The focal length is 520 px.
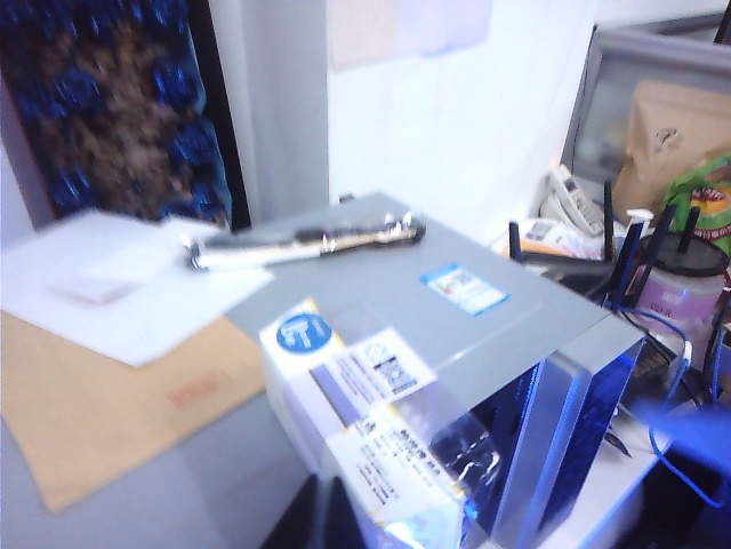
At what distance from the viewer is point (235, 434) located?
0.30 metres

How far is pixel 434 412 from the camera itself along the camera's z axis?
9.46 inches

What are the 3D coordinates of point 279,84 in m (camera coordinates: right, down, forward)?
(-0.127, -0.253, 0.687)

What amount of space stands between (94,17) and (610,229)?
0.82m

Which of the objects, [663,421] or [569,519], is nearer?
[663,421]

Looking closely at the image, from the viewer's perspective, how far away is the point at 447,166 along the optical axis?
831 millimetres

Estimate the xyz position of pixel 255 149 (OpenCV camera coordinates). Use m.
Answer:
(-0.184, -0.193, 0.795)

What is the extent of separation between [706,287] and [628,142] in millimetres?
358

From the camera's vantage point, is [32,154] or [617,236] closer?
[32,154]

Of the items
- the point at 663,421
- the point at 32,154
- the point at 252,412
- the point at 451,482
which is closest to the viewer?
the point at 451,482

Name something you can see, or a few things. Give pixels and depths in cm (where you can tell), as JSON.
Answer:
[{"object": "brown envelope", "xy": [126, 399], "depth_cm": 31.5}, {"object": "clear box", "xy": [366, 399]}]

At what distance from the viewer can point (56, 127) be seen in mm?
517

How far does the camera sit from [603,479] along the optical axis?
1.940 ft

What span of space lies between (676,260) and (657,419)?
2.269 ft

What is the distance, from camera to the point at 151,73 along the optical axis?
0.57 meters

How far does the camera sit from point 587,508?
0.56m

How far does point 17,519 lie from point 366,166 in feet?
1.83

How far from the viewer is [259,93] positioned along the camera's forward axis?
73.2 cm
